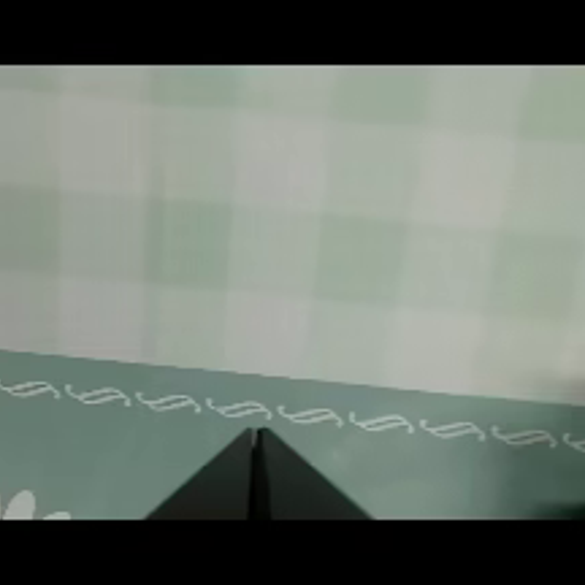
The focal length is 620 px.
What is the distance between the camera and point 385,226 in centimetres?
29.6

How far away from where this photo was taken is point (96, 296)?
0.300 metres

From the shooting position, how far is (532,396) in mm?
320

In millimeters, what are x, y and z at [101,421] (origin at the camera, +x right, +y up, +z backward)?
(-99, -67, -314)

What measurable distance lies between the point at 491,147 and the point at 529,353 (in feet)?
0.336

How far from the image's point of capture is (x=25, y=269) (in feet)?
0.969

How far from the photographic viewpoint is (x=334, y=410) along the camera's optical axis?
0.318 meters

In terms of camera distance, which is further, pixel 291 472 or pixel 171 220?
pixel 171 220

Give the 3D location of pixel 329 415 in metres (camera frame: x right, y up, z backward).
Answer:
(0.019, -0.063, -0.318)

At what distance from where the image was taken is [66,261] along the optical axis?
29.5 centimetres

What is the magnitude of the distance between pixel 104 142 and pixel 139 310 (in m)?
0.080

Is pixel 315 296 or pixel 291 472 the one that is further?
pixel 315 296

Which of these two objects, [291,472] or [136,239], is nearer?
[291,472]

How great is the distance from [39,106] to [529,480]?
11.99 inches

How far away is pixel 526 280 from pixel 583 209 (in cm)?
3.9

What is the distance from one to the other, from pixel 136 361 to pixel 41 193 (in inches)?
3.64

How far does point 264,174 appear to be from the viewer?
28.8 centimetres

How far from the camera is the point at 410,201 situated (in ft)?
0.962

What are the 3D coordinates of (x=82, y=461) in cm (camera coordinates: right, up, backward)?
(-11.1, -9.0, -31.8)

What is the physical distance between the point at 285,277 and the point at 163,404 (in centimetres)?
9.1

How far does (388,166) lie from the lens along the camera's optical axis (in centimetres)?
28.9
